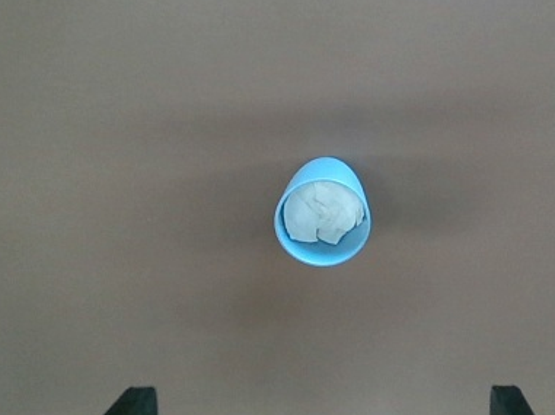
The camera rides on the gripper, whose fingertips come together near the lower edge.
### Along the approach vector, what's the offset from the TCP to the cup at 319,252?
Close to 12.9 inches.

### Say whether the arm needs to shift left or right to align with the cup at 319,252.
Pretty sure it's left.

